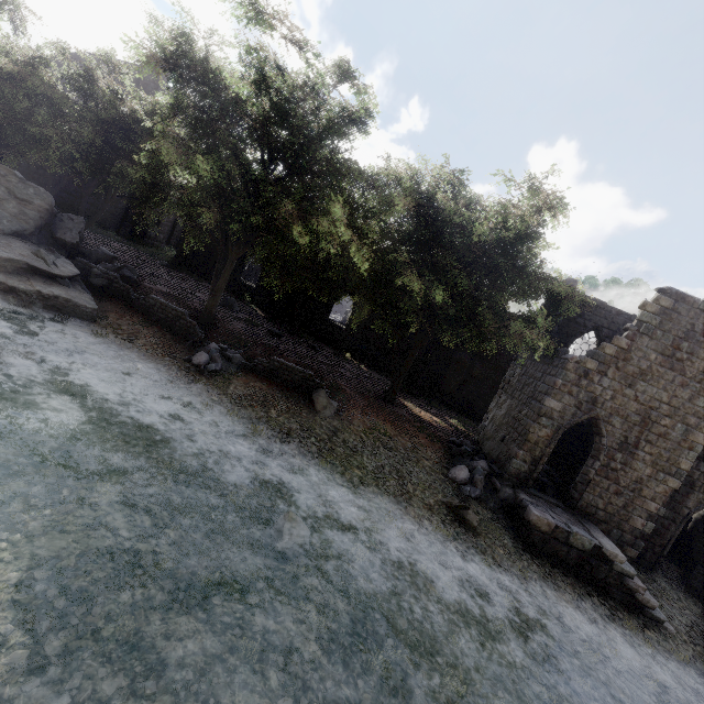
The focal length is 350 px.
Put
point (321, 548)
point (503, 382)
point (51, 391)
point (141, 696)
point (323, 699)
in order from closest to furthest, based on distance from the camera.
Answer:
point (141, 696) → point (323, 699) → point (321, 548) → point (51, 391) → point (503, 382)

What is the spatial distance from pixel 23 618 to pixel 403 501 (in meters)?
9.32

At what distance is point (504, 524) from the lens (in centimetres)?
1332

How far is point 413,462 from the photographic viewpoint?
1406 centimetres

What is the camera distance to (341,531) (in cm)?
939

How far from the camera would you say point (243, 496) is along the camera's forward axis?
866 centimetres

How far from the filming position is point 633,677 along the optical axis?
31.8 ft

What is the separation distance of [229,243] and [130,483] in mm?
10661

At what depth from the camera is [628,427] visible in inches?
559

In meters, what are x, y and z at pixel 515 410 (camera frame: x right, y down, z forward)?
(7.84, 2.82, 16.89)

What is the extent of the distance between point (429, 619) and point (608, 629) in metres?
7.08

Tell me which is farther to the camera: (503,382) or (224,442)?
(503,382)

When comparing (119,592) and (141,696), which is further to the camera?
(119,592)

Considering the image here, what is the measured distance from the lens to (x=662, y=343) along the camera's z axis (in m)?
13.8

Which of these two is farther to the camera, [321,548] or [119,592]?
[321,548]

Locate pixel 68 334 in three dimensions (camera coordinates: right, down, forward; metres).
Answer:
(-9.18, -0.55, 11.41)

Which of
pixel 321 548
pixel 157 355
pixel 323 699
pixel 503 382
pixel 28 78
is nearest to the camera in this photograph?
pixel 323 699

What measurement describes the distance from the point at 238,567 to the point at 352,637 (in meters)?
2.70

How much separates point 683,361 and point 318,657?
53.4 feet

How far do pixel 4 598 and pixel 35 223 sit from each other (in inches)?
569

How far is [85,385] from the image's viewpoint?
9.99 m

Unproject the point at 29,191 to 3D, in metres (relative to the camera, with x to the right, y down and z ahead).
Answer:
(-12.64, -6.27, 13.78)

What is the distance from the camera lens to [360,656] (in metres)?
6.80
